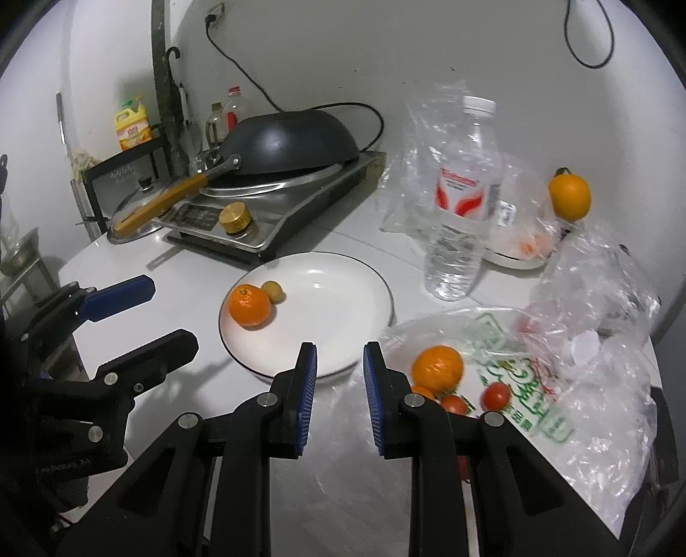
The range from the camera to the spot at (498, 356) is 22cm.
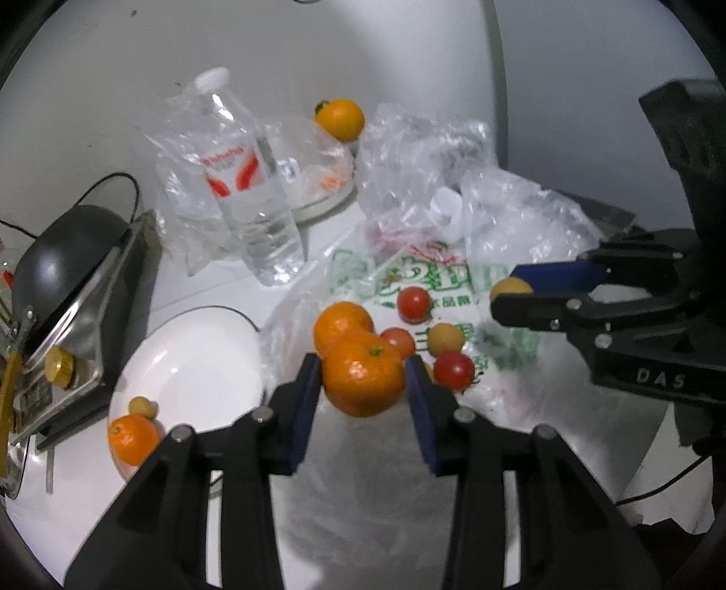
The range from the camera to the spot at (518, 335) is 19cm.
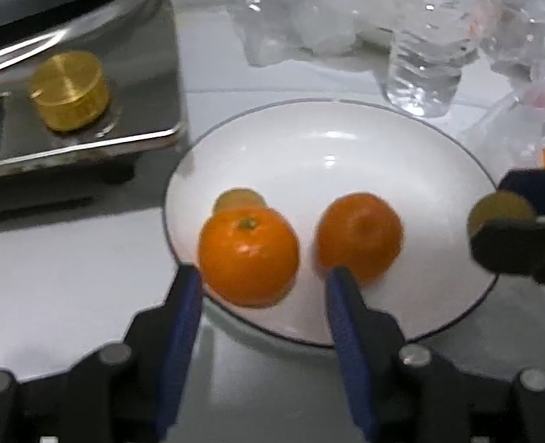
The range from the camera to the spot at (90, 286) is 20cm.
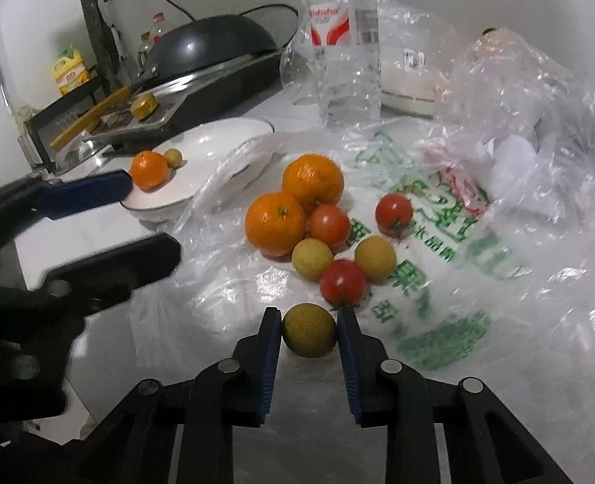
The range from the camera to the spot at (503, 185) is 15cm.
